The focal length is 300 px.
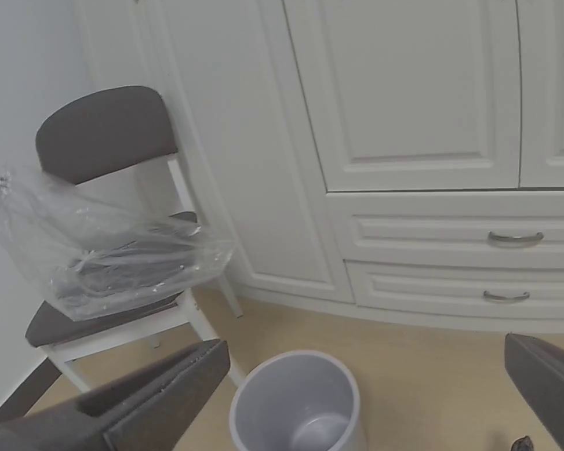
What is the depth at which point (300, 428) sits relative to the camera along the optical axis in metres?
0.65

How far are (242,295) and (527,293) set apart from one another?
36.89 inches

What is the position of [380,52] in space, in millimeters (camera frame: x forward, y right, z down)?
(439, 156, -293)

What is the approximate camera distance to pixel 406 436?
1.800 ft

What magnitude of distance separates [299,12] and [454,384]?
871 mm

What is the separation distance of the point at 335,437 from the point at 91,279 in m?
0.59

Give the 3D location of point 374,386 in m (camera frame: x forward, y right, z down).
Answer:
(0.685, 0.212, 0.409)

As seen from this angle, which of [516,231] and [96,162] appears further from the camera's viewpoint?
[96,162]

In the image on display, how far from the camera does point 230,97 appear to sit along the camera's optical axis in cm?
65.5

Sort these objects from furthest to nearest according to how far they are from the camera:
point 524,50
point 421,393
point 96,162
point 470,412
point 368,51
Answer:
point 96,162 > point 421,393 > point 470,412 > point 368,51 > point 524,50

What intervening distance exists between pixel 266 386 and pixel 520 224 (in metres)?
0.59

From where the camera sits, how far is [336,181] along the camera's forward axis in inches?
24.91

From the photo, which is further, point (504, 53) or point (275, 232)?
point (275, 232)

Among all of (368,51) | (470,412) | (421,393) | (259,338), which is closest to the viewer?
(368,51)

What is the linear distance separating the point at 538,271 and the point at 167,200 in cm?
107.9

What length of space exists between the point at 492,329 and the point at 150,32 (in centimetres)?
118.2

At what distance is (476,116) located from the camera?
0.41 metres

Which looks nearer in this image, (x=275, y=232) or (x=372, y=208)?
(x=372, y=208)

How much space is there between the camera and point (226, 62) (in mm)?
610

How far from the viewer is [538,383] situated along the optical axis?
6.0cm

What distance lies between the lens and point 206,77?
0.66m

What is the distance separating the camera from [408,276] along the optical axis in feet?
2.23

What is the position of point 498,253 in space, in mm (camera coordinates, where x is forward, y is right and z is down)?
(504, 429, 66)
